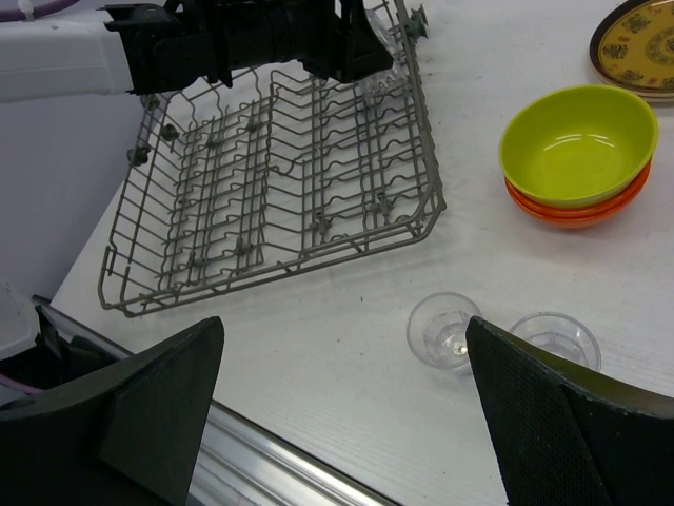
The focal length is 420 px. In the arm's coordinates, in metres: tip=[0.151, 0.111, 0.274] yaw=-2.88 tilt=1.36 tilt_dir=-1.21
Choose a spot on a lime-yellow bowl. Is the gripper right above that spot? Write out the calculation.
Lime-yellow bowl: pixel (581, 142)
Where the gripper would land: (479, 401)
Offset right in the picture ≈ 0.129 m
Offset up in the picture ≈ 0.206 m
Picture right, in the arm's axes = (cos(yaw), sin(yaw)) = (cos(-2.88), sin(-2.88)) = (-0.966, -0.259)
Picture up, in the arm's axes = (-sin(yaw), cos(yaw)) = (0.259, -0.966)
Move = offset right × picture right + offset up × picture up = 0.129 × (-0.966, -0.259) + 0.206 × (0.259, -0.966) = (-0.071, -0.232) m
Target = tip + move = (0.151, 0.111) + (-0.071, -0.232) = (0.080, -0.121) m
Distance to move = √((-0.071)² + (-0.232)²) = 0.243 m
Lined up (within 0.02 m)? 0.243 ≥ 0.02, so no
